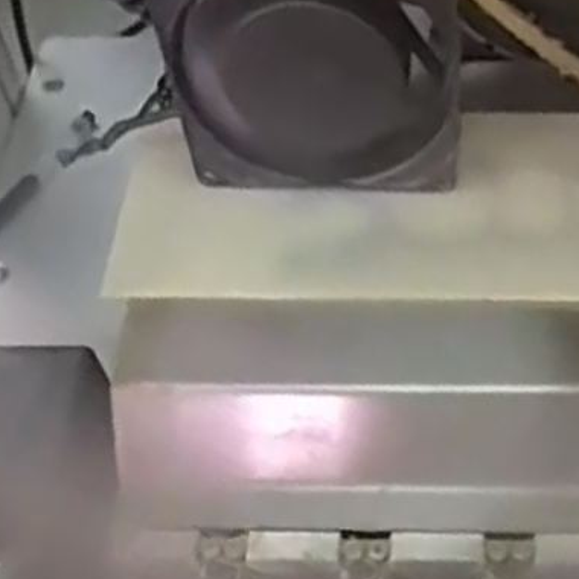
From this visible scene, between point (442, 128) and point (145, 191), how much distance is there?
0.108 metres

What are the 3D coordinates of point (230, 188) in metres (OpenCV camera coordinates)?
(-0.020, -0.035, 0.394)

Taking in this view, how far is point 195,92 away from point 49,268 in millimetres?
186

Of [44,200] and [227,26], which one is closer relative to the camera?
[227,26]

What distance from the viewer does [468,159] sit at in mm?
389

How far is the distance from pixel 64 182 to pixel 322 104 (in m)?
0.217

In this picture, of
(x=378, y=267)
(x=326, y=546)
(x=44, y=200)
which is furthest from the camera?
(x=44, y=200)

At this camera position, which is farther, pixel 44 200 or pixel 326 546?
pixel 44 200

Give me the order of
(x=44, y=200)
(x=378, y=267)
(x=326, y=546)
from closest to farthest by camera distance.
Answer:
(x=326, y=546) < (x=378, y=267) < (x=44, y=200)

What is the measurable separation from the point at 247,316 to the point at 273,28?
100 millimetres

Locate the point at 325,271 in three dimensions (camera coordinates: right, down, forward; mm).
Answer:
(12, -6, 370)

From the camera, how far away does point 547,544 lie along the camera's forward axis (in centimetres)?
32.1

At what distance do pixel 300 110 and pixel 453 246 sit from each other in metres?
0.067

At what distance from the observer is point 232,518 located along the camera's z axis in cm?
35.4

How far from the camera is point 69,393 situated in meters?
0.382

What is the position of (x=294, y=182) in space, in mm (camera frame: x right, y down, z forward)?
(3, -37, 394)

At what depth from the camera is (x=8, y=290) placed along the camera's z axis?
51.4 cm

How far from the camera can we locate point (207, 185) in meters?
0.396

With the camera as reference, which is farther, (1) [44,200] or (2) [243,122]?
(1) [44,200]

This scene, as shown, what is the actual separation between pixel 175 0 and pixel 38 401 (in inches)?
5.47

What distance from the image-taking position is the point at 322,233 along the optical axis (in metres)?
0.380

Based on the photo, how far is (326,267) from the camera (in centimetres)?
37.0

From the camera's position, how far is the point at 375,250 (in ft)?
1.222
